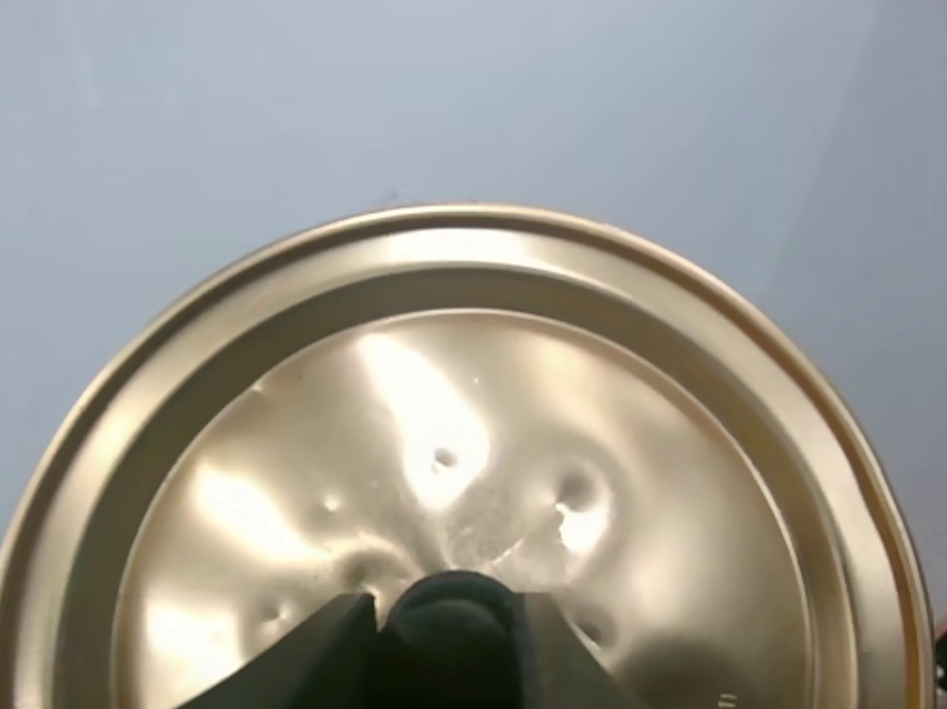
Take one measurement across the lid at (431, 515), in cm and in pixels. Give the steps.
Actual size ≈ 16.4 cm
Edge pixels: (39, 470), (918, 572)
Apparent size = √((918 - 39)² + (572 - 470)²) = 885 px
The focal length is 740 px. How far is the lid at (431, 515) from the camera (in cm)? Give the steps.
Distance from the camera = focal length · actual size / apparent size = 740 · 16.4 / 885 = 13.7 cm
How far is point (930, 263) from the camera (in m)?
0.587
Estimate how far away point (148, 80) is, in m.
0.361
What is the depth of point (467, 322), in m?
0.151
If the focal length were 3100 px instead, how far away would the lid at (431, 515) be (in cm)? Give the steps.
Distance from the camera = focal length · actual size / apparent size = 3100 · 16.4 / 885 = 57.4 cm
